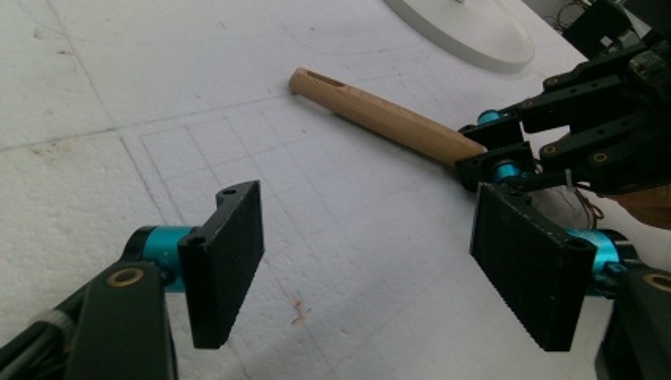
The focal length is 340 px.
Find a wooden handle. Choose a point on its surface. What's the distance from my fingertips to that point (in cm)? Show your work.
Where the fingertips would meet: pixel (364, 212), depth: about 11.4 cm
Wooden handle: pixel (364, 108), depth: about 19.5 cm
Forward = object depth - fingertip depth = 19.5 - 11.4 = 8.1 cm
Right of the fingertips: about 0.7 cm
Down from the fingertips: about -5.4 cm
Total distance = sqrt(forward^2 + right^2 + down^2) = sqrt(8.1^2 + 0.7^2 + (-5.4)^2) = 9.8 cm
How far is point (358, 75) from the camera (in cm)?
23.4
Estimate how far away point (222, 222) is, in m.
0.07
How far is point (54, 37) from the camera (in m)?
0.15
